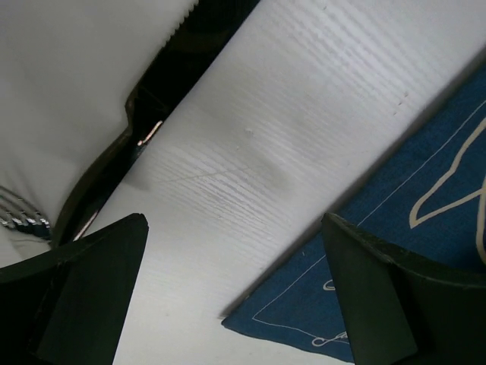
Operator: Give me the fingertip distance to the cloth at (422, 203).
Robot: 4.9in.
